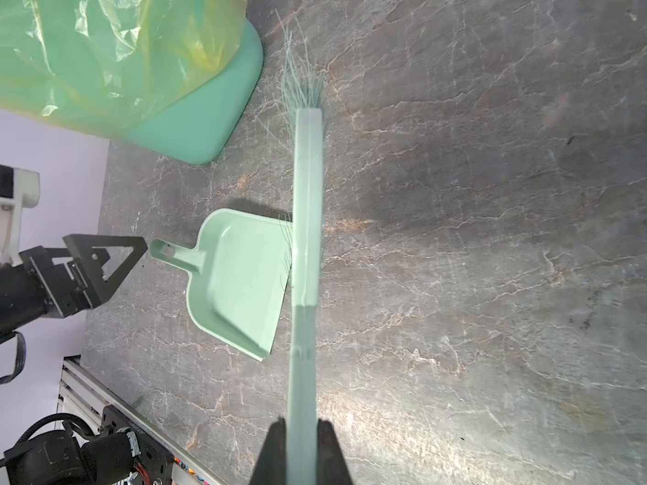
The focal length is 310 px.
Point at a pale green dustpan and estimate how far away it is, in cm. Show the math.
Position in the image: (236, 265)
Edges: (203, 329), (231, 209)
Apparent size = √((231 - 203)² + (329 - 209)²) = 123 px
Real size ≈ 14.6 cm
Distance from the camera = focal length × real size / apparent size = 310 × 14.6 / 123 = 36.8 cm
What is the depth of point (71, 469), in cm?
38.0
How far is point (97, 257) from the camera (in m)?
0.312
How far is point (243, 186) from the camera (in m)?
0.389
